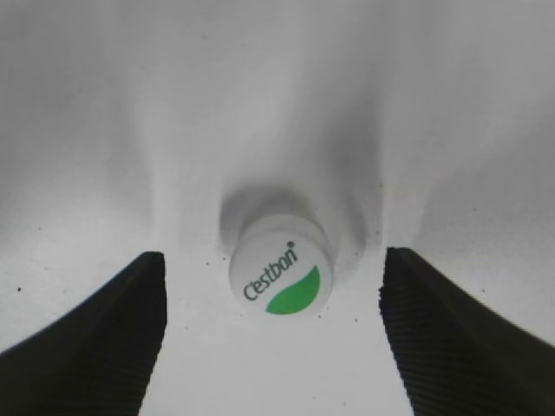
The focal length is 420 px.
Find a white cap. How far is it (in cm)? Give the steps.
Position in the image: (280, 268)
Edge pixels: (230, 265), (331, 265)
Size in pixels = 331 − 230 = 101 px
Actual size ≈ 2.8 cm
Distance from the camera = focal length × actual size ÷ size in pixels = 420 × 2.8 ÷ 101 = 11.6 cm
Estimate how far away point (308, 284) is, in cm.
11.7
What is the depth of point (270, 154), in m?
0.119
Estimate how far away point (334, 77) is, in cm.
11.0
